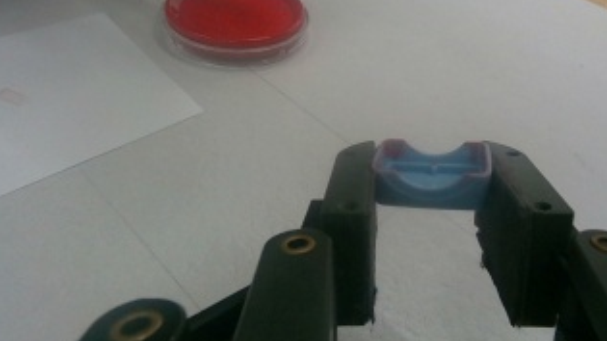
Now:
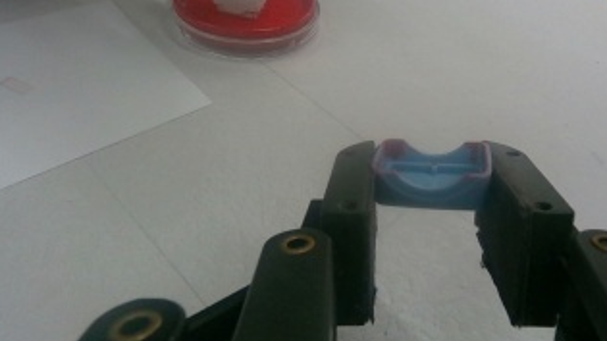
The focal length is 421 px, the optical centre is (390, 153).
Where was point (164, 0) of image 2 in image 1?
[157, 12]
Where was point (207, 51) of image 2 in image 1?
[199, 60]
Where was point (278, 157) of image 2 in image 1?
[268, 162]
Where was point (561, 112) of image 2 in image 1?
[545, 115]
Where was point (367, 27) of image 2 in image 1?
[355, 36]
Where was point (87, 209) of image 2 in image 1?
[82, 215]
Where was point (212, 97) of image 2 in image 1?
[204, 105]
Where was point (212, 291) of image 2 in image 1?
[204, 293]
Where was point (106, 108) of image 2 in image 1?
[101, 118]
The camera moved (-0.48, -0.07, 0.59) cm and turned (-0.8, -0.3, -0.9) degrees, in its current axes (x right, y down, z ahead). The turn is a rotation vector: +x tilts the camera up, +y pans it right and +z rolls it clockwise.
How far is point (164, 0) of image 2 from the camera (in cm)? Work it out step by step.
In image 1: (157, 12)
Lens distortion: small
Without the rotation = (157, 12) rotated by (0.8, 0.3, 0.9) degrees = (161, 2)
Disparity in x = 161 - 164 = -3 px, too small to triangulate
Depth ~ 24.0 cm
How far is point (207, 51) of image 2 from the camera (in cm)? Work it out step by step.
In image 1: (199, 60)
Lens distortion: small
Without the rotation = (199, 60) rotated by (0.8, 0.3, 0.9) degrees = (203, 51)
Disparity in x = 203 - 207 = -4 px, too small to triangulate
Depth ~ 21.5 cm
